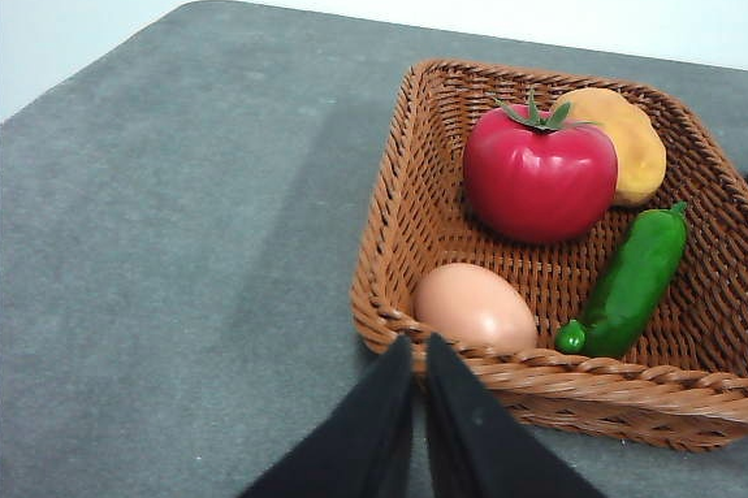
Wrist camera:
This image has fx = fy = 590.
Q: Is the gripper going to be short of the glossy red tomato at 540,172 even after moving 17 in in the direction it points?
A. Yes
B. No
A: B
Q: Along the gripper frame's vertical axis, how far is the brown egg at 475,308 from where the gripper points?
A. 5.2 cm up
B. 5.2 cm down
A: B
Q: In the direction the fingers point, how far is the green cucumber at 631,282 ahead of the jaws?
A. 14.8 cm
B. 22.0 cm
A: A
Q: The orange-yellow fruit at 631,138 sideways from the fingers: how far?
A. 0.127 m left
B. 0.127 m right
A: B
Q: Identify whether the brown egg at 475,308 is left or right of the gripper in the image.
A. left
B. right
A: B
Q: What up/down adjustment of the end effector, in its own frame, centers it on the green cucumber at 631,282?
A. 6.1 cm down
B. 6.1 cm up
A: A
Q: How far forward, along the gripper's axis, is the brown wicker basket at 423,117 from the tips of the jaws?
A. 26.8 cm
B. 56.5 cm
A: A
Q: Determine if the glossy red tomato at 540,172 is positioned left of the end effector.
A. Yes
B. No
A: B
